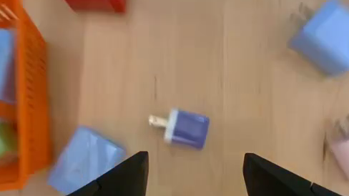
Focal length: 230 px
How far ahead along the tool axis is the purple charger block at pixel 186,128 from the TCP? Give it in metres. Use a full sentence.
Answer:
Along where the gripper points, the separation between its tips and the purple charger block at pixel 186,128 is 0.084 metres.
